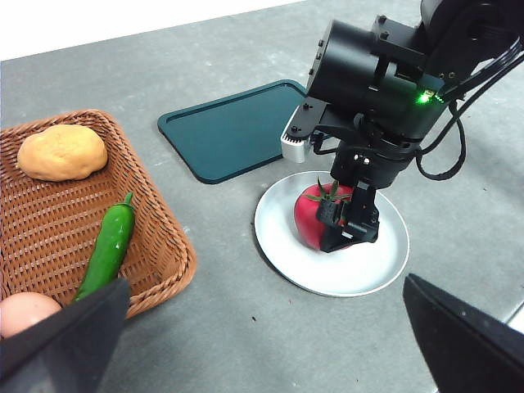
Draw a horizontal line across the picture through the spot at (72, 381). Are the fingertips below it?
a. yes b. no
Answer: b. no
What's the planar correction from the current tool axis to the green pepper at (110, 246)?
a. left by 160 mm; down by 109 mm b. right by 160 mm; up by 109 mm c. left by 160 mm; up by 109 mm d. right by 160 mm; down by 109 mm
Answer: a. left by 160 mm; down by 109 mm
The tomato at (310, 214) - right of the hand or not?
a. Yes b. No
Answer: a. Yes
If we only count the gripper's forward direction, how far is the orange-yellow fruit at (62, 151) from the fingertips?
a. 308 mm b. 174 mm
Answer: a. 308 mm
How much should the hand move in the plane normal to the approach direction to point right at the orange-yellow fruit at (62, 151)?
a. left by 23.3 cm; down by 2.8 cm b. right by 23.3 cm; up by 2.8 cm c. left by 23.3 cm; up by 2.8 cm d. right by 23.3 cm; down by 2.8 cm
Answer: a. left by 23.3 cm; down by 2.8 cm
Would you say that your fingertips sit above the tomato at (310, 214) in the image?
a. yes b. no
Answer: b. no
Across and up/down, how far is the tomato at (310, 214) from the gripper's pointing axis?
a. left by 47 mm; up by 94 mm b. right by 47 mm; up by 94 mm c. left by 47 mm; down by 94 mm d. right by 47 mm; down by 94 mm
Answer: d. right by 47 mm; down by 94 mm
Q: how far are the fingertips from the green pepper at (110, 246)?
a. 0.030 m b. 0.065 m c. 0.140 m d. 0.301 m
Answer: d. 0.301 m
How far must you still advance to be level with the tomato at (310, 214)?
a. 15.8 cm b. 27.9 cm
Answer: b. 27.9 cm
